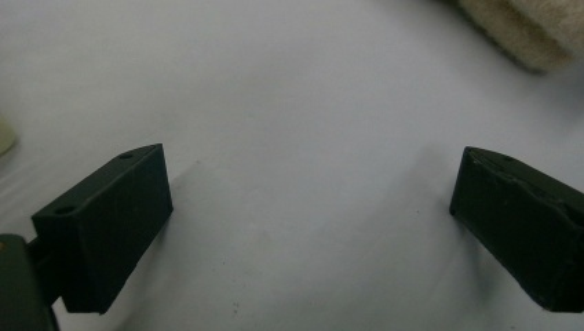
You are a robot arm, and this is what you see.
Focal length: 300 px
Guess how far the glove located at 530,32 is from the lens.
11.5 centimetres
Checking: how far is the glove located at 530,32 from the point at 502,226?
9.1 centimetres
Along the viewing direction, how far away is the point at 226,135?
10.8 centimetres
